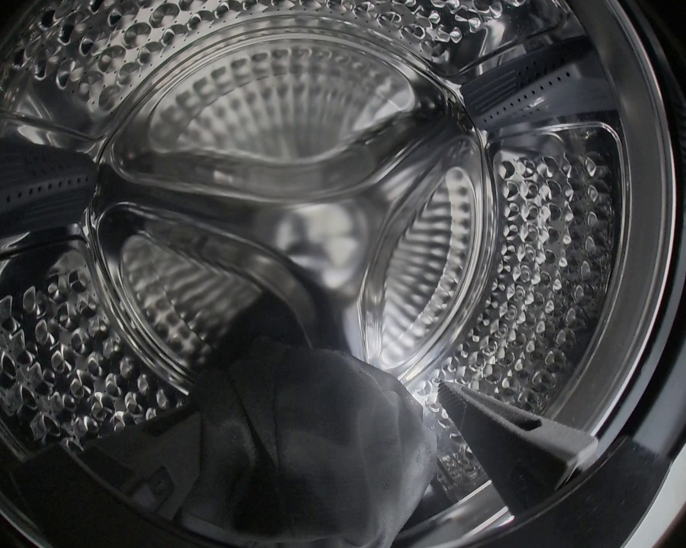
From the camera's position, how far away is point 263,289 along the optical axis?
0.624 feet

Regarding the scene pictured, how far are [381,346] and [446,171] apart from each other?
0.757ft

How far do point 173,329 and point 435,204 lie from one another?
0.34 metres

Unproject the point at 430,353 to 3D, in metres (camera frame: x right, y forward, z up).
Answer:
(0.134, 0.288, -0.120)

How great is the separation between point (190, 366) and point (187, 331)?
1.82 inches

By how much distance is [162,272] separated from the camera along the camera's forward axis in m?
0.17

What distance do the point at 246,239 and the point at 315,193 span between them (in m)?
0.07

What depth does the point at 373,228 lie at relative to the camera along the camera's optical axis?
19.4cm

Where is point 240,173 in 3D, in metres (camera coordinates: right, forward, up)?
(-0.090, 0.160, 0.090)

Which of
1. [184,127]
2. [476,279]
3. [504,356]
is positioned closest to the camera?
[184,127]

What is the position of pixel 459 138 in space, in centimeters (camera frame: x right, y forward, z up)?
(14.5, 20.9, 17.0)

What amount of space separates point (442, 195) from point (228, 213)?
23.4cm

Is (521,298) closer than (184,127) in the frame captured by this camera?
No

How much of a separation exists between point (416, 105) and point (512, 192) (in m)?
0.16

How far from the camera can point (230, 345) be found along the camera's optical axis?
0.21 metres

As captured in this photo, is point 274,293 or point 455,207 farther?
point 455,207

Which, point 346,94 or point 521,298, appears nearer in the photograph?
point 346,94

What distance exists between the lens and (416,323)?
0.28 metres

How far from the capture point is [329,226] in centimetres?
18.4

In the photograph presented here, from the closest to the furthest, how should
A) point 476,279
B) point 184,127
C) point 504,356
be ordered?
point 184,127, point 504,356, point 476,279

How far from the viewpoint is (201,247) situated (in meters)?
0.17

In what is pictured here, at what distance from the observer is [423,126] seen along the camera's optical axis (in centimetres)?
19.6

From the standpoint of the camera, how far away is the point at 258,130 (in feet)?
0.53
